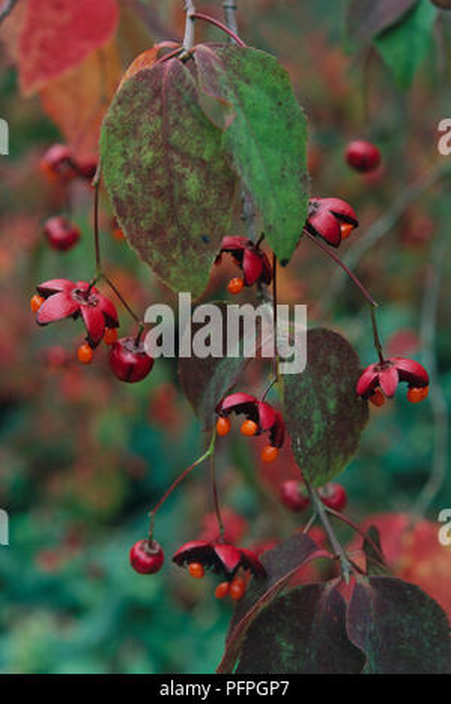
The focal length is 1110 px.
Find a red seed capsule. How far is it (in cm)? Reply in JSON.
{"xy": [130, 361], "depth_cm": 28.4}
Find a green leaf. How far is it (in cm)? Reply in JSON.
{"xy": [167, 176], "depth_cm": 24.3}
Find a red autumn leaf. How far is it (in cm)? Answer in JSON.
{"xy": [268, 590], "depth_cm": 28.0}
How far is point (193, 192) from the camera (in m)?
0.24
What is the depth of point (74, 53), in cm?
37.8
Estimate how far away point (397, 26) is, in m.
0.37
